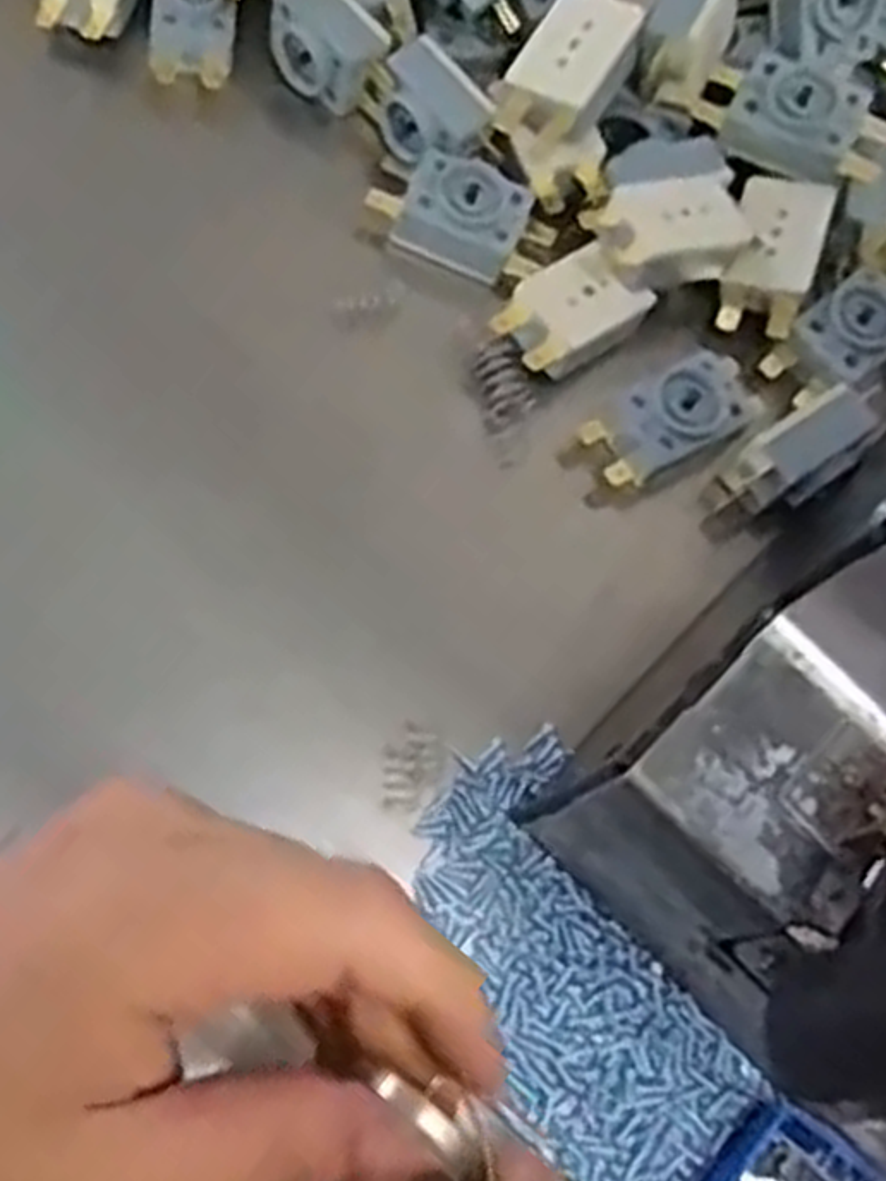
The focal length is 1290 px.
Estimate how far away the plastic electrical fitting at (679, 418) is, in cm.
38.4
